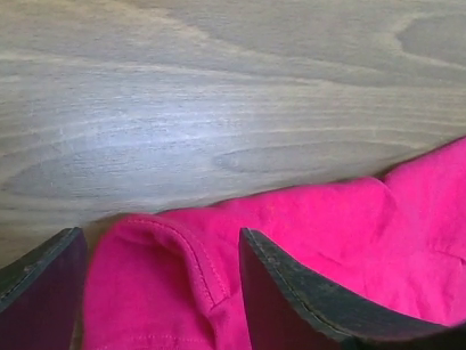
Along the gripper's forward direction, how far do the fingertips have left to the pink cloth near column 434, row 239 (centimetres)? ~8.0 cm.
How far should you strafe to line up with the pink cloth near column 434, row 239 (centimetres)? Right 17.9 cm.
